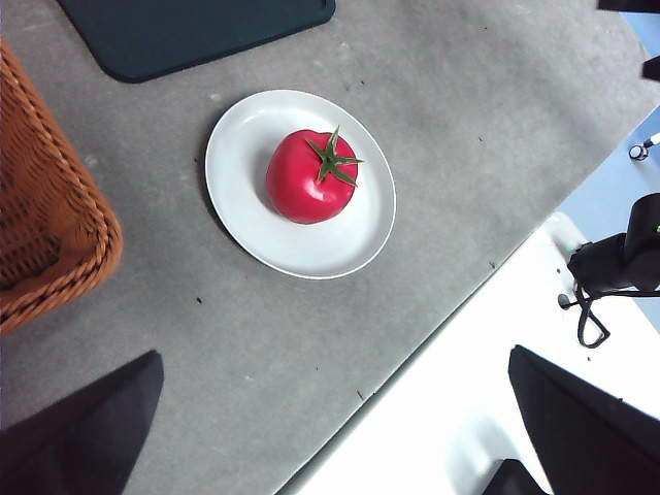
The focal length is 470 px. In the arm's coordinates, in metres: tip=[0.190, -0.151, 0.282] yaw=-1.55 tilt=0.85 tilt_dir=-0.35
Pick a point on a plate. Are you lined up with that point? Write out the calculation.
Plate: pixel (249, 217)
Spot straight below the gripper: (203, 425)
Gap right in the image ≈ 0.019 m
Gap up in the image ≈ 0.171 m
Image right, in the arm's axes = (cos(yaw), sin(yaw)) = (cos(-1.55), sin(-1.55)) = (0.021, -1.000)
Image up, in the arm's axes = (-sin(yaw), cos(yaw)) = (1.000, 0.021)
Move = gap right × image right + gap up × image up = 0.019 × (0.021, -1.000) + 0.171 × (1.000, 0.021) = (0.171, -0.015) m
Goal = tip + move = (0.190, -0.151) + (0.171, -0.015) = (0.361, -0.166) m
Distance to move = √(0.171² + (-0.015)²) = 0.172 m
Lined up (within 0.02 m)? 0.172 ≥ 0.02, so no
